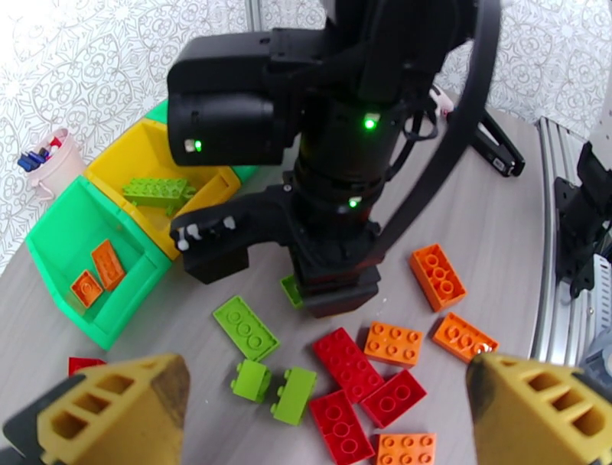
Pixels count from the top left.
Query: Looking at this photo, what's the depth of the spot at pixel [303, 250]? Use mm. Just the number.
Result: 207
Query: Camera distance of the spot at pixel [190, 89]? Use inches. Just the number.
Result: 5
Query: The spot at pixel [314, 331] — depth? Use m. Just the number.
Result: 0.29
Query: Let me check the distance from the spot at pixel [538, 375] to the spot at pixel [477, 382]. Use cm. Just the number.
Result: 2
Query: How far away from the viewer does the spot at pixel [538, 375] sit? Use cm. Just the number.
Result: 7
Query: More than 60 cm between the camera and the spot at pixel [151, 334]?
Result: No
